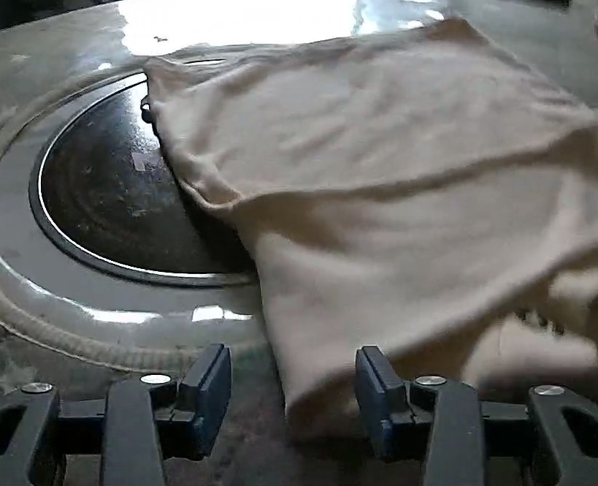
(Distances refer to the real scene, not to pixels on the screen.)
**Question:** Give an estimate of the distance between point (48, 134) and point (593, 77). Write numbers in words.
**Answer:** forty-four centimetres

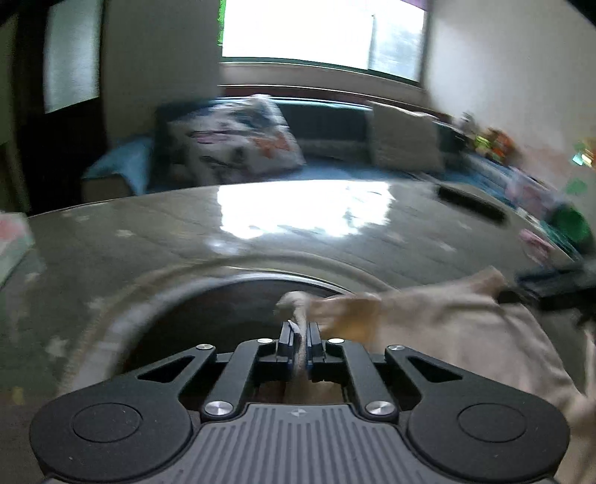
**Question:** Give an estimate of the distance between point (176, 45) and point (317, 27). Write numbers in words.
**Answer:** one hundred forty-three centimetres

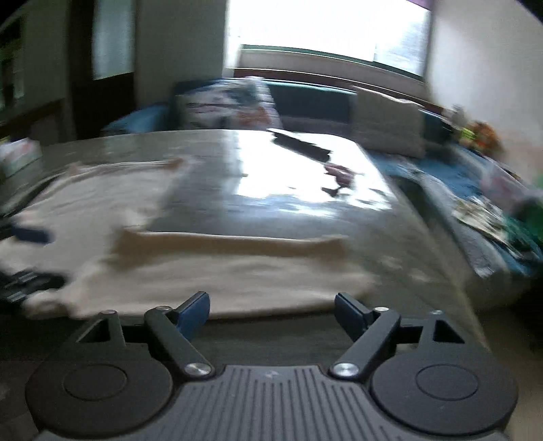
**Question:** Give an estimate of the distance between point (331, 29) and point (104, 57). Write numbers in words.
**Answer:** two hundred thirty-eight centimetres

